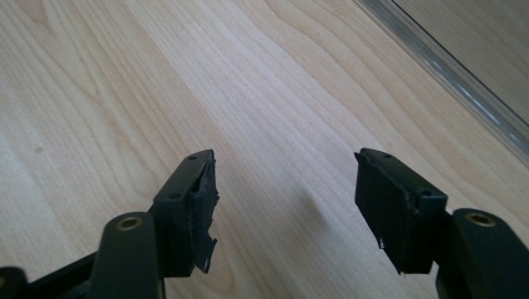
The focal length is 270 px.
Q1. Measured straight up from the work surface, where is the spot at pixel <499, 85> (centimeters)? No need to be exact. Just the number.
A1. 0

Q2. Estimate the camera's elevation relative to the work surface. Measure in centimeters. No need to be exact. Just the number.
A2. 12

